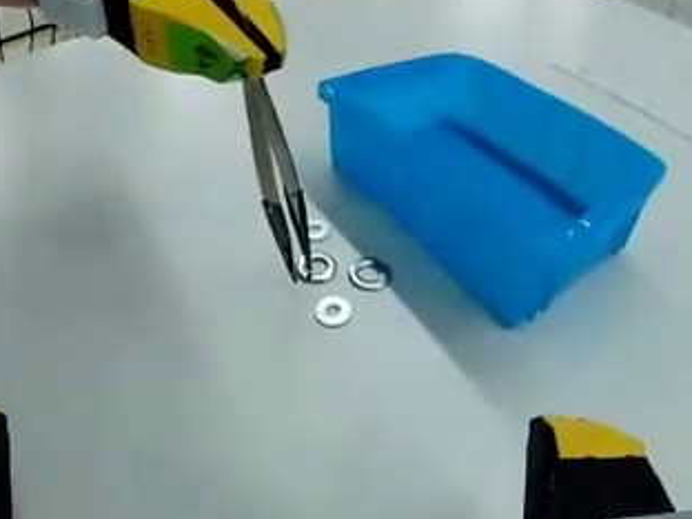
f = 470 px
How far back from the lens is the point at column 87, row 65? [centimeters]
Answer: About 44.1 centimeters.
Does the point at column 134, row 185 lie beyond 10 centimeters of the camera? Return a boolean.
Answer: true
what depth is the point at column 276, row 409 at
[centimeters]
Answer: It's roughly 16.8 centimeters from the lens.
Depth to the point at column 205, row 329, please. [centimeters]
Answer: The camera is 19.3 centimeters from the point at column 205, row 329.
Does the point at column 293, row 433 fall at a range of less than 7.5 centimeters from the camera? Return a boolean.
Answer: false
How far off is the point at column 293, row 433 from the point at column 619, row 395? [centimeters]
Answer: They're about 13.5 centimeters apart.
